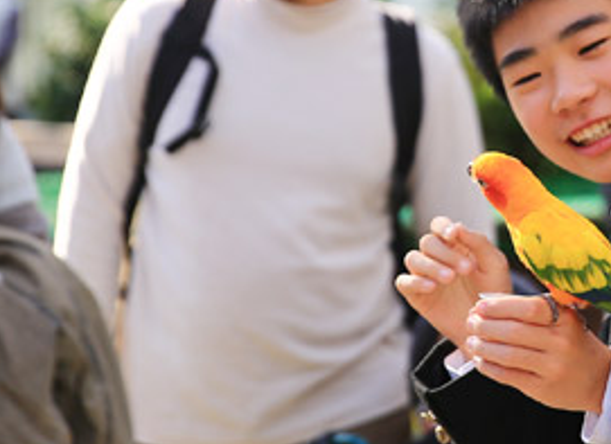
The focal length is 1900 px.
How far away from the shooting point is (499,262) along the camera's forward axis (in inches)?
69.9

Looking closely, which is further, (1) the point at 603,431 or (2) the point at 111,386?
(2) the point at 111,386

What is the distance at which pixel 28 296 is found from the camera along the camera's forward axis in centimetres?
298

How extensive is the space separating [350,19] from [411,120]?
23 centimetres

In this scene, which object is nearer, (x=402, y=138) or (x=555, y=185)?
(x=402, y=138)

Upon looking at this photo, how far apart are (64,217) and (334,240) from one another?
1.67ft

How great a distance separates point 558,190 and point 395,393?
10.4 feet

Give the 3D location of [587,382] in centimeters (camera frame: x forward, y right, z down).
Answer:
(166, 24, 14)

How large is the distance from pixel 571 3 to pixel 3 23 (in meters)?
9.53

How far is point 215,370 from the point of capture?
3.51 m

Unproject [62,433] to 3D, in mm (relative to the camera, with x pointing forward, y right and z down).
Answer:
(2990, -383, 334)

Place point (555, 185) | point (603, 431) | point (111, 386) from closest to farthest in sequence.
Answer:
point (603, 431)
point (111, 386)
point (555, 185)

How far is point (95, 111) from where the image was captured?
355 centimetres

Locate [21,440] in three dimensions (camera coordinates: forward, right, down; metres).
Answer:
(2.93, -0.44, 0.34)

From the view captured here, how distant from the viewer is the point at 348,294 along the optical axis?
3.58 m

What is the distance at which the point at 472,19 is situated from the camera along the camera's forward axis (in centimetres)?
195

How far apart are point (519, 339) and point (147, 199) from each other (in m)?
2.02

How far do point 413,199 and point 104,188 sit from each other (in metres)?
0.60

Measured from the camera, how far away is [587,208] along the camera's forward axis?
5988mm

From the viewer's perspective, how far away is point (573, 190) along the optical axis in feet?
21.9

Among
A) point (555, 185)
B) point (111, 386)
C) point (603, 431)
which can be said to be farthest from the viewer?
point (555, 185)

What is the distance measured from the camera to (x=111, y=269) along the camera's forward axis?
3.58 meters

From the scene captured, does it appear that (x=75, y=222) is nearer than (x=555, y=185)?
Yes
